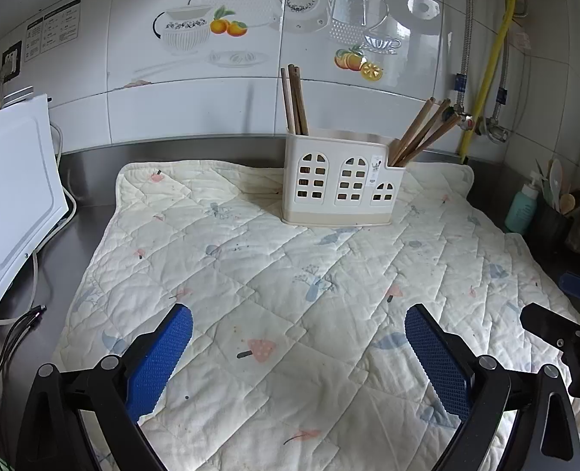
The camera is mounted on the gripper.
**Judging from the image, how far is pixel (x=310, y=227) from pixel (x=343, y=454) in cm? Digits only.**
32.4

**Judging from the image, how far is pixel (x=355, y=197) from pixel (x=256, y=175) in cm? Digits only.**
17.5

**Judging from the image, how far is pixel (x=275, y=4) from pixel (x=473, y=62) in cm? Digits only.**
45.6

**I'm trying to figure out if pixel (x=473, y=62) or pixel (x=275, y=4) is closer to the camera. Which?**
pixel (x=275, y=4)

**What's the front-to-back distance from pixel (x=343, y=454) to pixel (x=355, y=197), relative to the camera in cm? Digits only.**
25.3

